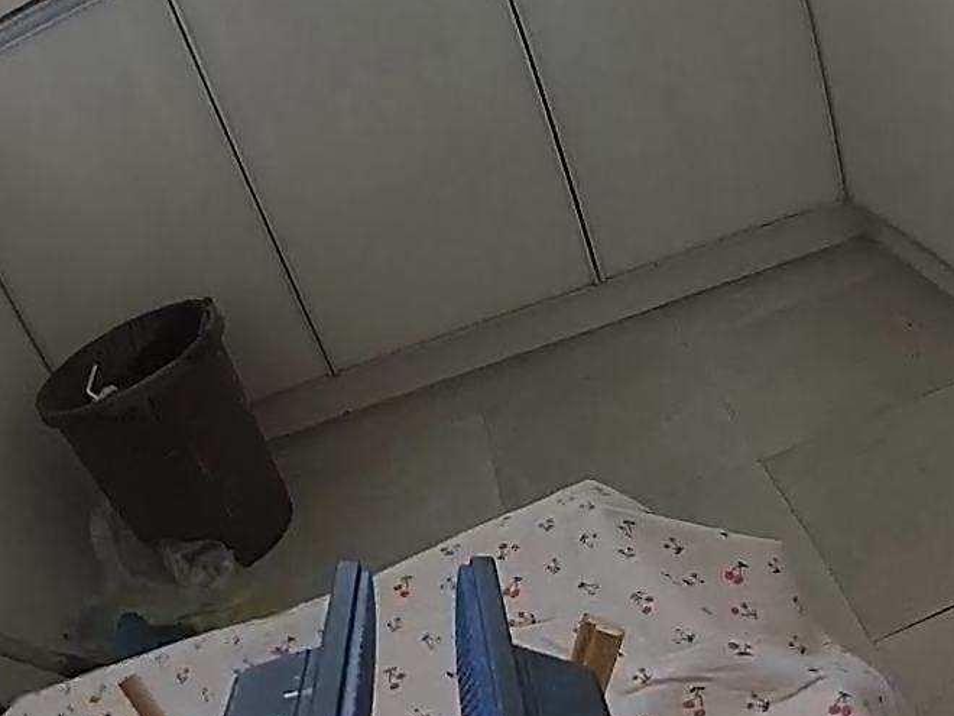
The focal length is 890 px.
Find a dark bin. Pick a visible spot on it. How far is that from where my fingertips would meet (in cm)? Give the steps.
Where the fingertips would meet: at (420, 619), depth ≈ 12.9 cm
Dark bin: at (151, 412), depth ≈ 98.0 cm
Forward = object depth - fingertip depth = 98.0 - 12.9 = 85.1 cm
Right of the fingertips ≈ -29.7 cm
Down from the fingertips ≈ 0.8 cm
Straight-line distance = √(forward² + right² + down²) = √(85.1² + (-29.7)² + 0.8²) = 90.1 cm
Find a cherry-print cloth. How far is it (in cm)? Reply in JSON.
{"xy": [729, 673], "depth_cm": 42.1}
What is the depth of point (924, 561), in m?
0.73
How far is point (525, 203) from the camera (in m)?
1.19
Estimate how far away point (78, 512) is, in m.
1.19
